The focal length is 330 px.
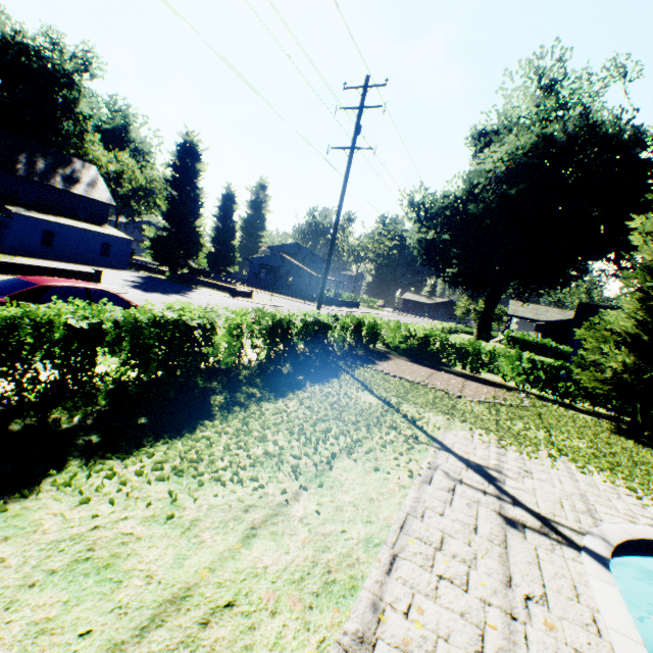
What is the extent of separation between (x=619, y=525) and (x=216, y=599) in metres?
6.55

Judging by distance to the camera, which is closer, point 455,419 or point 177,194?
point 455,419

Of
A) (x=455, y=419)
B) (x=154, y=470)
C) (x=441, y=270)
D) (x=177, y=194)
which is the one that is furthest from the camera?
(x=177, y=194)

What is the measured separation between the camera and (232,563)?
10.9 feet

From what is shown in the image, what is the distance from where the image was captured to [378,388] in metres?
10.6

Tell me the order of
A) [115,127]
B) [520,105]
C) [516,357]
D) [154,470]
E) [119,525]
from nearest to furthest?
[119,525] < [154,470] < [516,357] < [520,105] < [115,127]

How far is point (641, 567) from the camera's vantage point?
5.52 meters

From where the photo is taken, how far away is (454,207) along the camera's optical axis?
28000mm

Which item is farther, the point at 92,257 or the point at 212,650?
the point at 92,257

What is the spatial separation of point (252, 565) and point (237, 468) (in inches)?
65.9

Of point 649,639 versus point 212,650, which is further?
point 649,639

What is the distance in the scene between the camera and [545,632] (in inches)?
130

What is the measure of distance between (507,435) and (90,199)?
147 feet

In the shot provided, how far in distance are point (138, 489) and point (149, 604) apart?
1.57 m

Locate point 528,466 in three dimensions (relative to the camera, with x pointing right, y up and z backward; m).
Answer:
(4.45, -3.10, -7.20)

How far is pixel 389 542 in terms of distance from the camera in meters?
4.07

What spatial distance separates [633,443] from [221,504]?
13.4m

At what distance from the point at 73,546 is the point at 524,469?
7790 mm

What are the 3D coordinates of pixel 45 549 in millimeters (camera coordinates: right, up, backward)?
(-2627, -2083, -3051)

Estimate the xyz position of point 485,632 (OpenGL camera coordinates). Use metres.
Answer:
(1.54, -2.97, -3.17)

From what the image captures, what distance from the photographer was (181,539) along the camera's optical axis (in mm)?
3475

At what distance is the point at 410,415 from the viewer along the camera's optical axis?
28.7 feet

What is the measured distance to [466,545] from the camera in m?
4.31
